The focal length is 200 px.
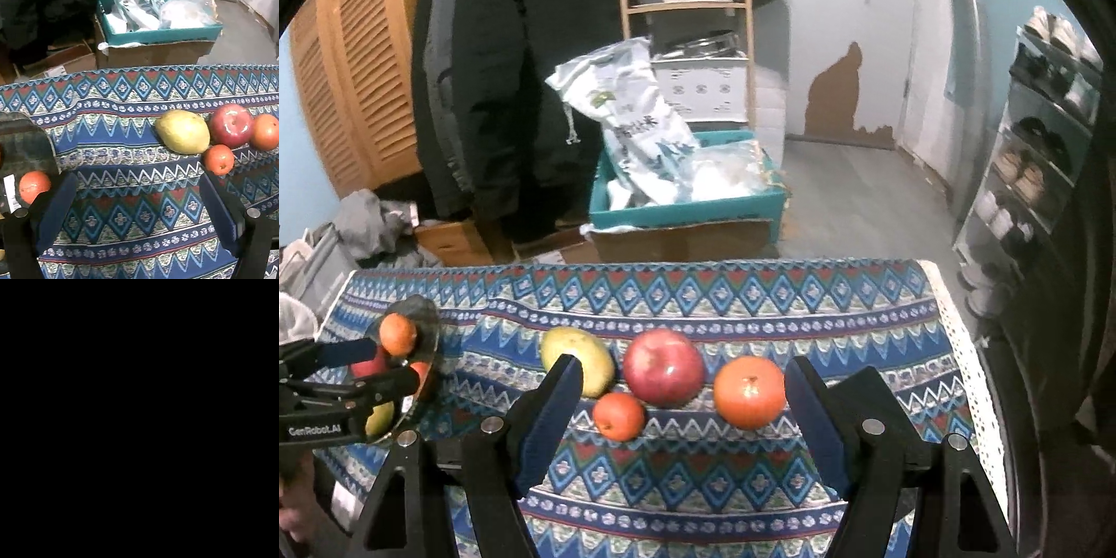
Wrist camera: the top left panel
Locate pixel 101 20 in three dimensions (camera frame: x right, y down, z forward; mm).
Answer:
(-107, -332, 469)

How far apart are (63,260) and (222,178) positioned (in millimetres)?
262

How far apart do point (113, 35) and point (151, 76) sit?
0.611 feet

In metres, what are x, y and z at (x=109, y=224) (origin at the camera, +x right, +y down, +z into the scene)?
(-0.036, 0.104, 0.222)

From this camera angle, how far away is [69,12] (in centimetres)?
48.1

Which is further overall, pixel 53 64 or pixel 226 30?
pixel 226 30

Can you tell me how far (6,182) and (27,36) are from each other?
41.1cm

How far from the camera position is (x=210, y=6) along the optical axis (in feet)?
1.401

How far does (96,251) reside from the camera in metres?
0.199

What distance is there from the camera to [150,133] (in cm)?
29.9

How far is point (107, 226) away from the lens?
0.219 m

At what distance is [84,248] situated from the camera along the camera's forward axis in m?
0.212

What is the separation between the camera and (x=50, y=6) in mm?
446

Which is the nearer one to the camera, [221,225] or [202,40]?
[221,225]

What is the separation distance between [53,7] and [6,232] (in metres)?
0.621

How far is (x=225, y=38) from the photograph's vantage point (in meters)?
1.061

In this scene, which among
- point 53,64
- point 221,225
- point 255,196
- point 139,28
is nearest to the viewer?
point 221,225

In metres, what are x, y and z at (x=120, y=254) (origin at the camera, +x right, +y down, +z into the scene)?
(-0.022, 0.139, 0.207)

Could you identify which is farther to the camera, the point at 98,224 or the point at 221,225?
the point at 98,224

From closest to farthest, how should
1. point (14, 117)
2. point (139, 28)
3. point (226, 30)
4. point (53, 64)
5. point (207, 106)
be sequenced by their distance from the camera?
1. point (14, 117)
2. point (207, 106)
3. point (139, 28)
4. point (53, 64)
5. point (226, 30)

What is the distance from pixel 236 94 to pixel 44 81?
369 mm

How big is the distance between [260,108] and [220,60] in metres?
0.725

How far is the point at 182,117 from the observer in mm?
251
